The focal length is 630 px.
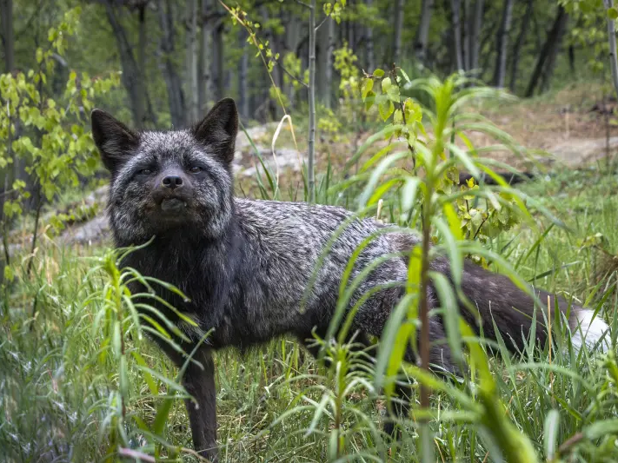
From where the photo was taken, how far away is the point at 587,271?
5148mm

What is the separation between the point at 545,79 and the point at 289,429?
92.2 feet

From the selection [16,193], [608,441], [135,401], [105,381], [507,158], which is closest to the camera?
[608,441]

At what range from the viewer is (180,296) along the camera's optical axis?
3.44m

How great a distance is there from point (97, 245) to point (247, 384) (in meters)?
4.11

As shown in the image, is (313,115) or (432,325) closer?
(432,325)

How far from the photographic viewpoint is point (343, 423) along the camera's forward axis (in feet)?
11.1

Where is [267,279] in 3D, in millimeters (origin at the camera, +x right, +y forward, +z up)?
(-251, 3772, -287)

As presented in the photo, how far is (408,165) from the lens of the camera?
9.69 metres

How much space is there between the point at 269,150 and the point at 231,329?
344 inches

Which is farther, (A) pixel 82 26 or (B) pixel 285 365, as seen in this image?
(A) pixel 82 26

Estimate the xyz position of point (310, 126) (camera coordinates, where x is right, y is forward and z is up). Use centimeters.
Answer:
(1, 504, 84)

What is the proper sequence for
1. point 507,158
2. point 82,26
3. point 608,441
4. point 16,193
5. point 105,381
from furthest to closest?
point 82,26
point 507,158
point 16,193
point 105,381
point 608,441

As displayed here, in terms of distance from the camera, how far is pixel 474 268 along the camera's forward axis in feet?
13.3

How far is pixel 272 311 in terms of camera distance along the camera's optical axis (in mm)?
3725

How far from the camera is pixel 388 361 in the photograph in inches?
56.0

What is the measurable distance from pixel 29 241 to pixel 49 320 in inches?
221

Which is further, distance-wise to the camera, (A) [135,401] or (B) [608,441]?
(A) [135,401]

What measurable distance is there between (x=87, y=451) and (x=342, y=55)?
7.75 m

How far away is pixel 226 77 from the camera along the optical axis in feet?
120

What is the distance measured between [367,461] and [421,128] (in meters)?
1.53

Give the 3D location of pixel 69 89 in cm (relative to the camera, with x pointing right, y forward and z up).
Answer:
(-198, 520, 117)

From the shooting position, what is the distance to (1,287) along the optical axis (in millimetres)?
3682
